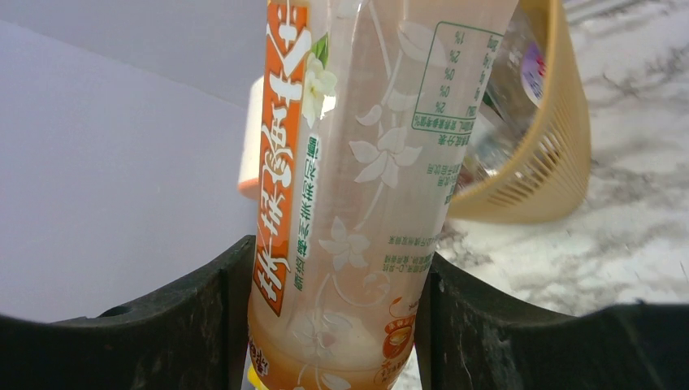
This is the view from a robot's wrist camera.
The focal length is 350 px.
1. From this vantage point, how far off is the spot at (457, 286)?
About 8.9 cm
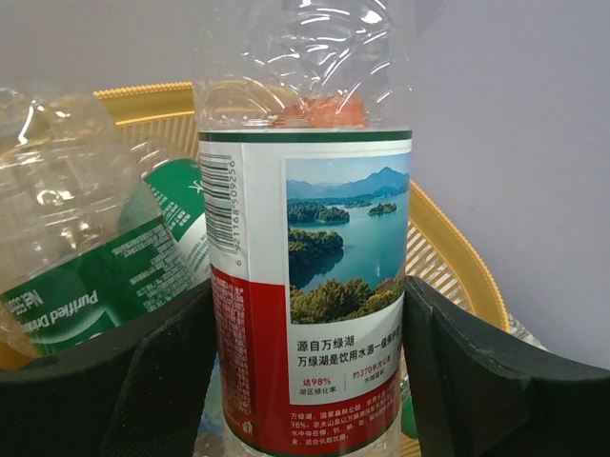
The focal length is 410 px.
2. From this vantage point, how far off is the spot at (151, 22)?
About 31.3 cm
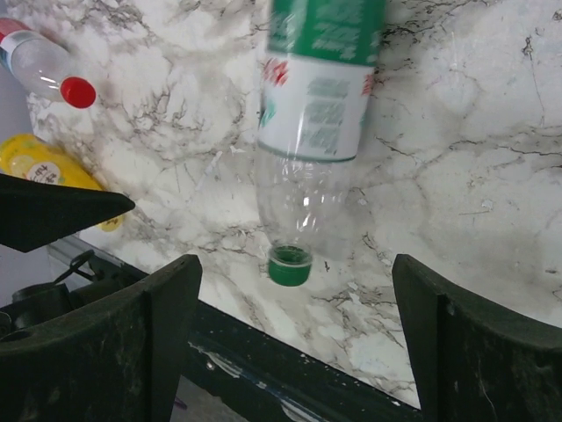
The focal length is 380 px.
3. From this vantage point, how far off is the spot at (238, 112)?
About 32.7 cm
